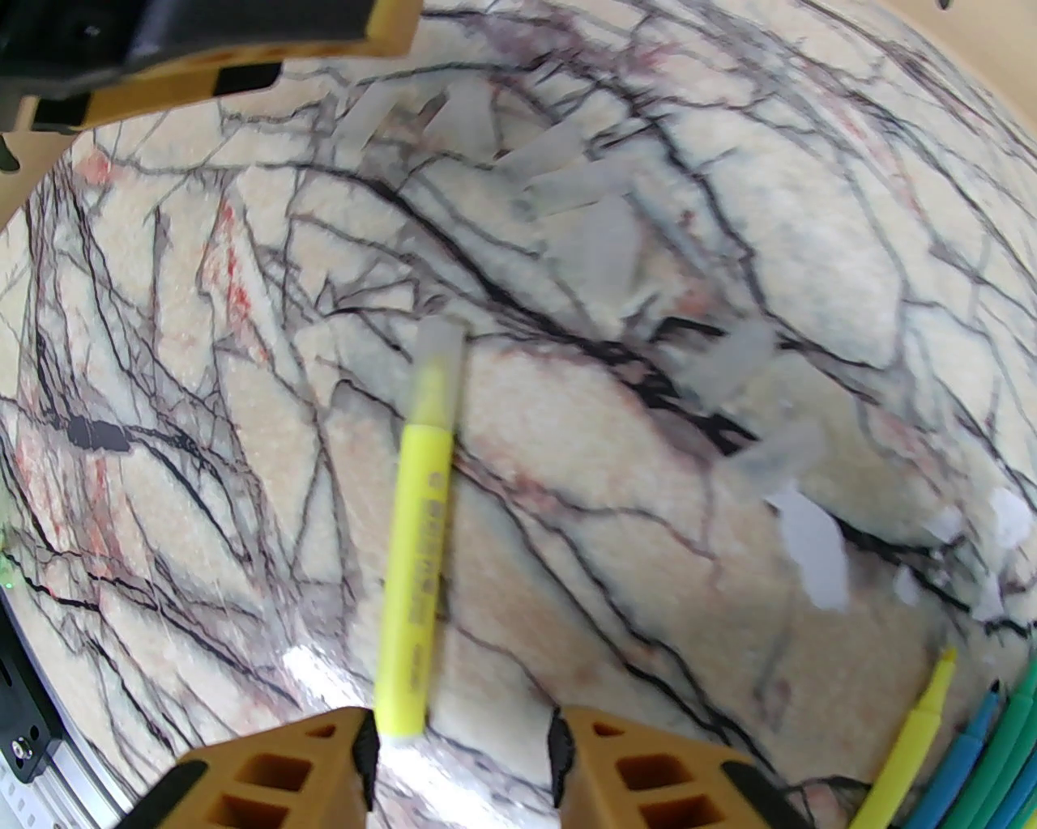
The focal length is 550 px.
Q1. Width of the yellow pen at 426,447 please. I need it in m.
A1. 0.015 meters

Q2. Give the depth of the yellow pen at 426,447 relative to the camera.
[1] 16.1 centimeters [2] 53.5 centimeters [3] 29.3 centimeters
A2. 1

